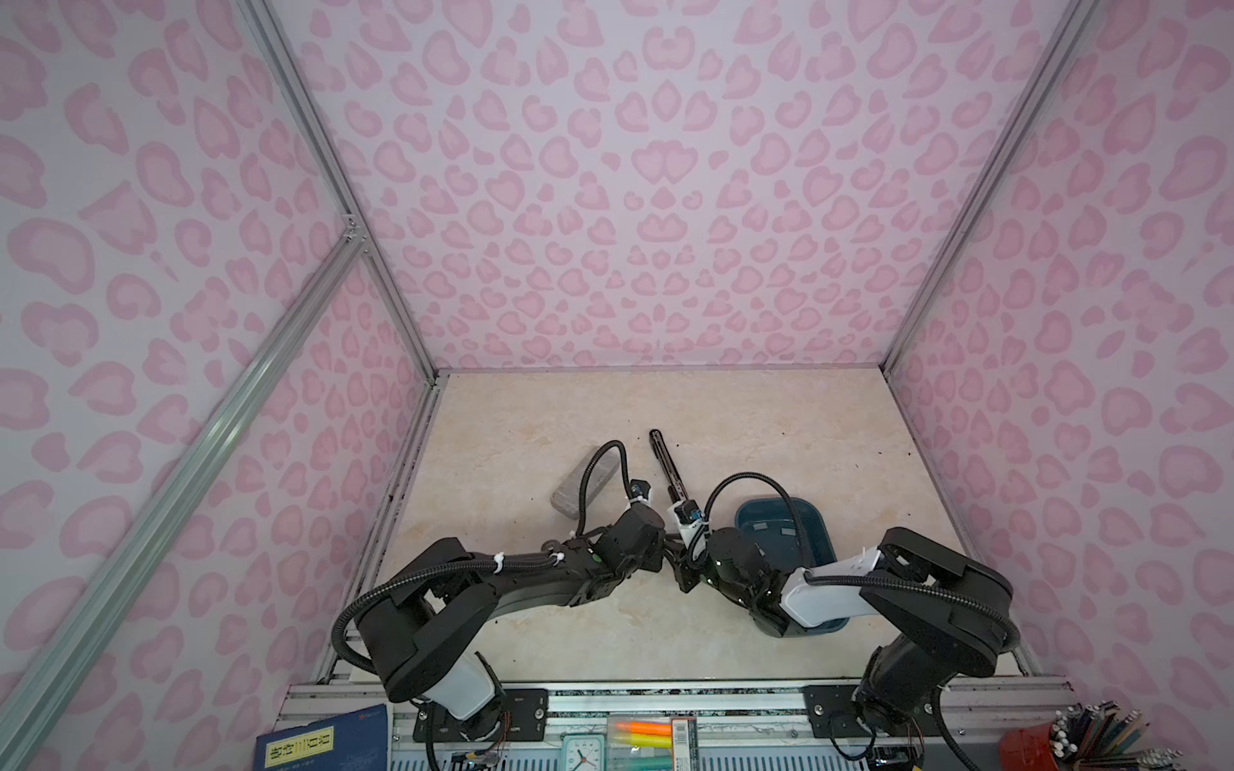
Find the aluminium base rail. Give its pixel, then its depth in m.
(742, 725), 0.738 m
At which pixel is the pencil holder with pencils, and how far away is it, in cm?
(1060, 743), 58.4 cm
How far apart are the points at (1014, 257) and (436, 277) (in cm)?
114.5
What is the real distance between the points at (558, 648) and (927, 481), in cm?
82.8
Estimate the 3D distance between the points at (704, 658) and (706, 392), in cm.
60.6
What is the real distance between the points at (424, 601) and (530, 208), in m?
0.753
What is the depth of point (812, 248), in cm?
102.3
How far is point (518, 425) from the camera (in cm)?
113.1
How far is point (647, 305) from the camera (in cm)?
112.6
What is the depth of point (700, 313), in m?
1.146
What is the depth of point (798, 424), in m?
1.128
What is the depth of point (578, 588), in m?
0.609
